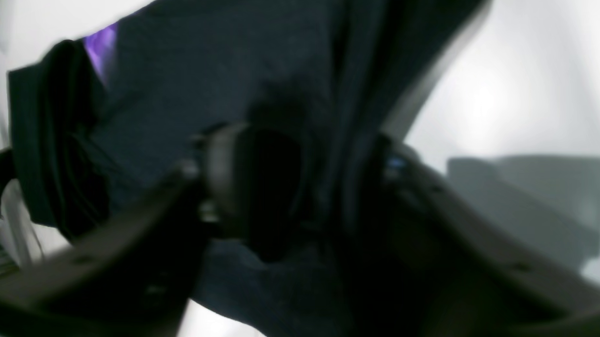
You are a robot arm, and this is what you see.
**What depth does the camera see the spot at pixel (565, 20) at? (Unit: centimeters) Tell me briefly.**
The spot at pixel (565, 20) appears at a camera distance of 6.4 cm.

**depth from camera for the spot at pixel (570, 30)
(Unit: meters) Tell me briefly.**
The estimated depth of the spot at pixel (570, 30) from the camera is 0.064 m.

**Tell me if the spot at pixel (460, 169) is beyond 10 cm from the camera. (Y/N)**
N

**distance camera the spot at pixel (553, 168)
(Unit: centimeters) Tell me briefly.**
In camera coordinates, the spot at pixel (553, 168) has a depth of 7.1 cm.

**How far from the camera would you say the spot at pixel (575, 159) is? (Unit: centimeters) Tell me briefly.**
From the lens, the spot at pixel (575, 159) is about 6.8 cm away.

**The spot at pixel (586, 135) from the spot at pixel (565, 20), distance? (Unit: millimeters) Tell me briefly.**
Straight-line distance, the spot at pixel (586, 135) to the spot at pixel (565, 20): 29 mm.

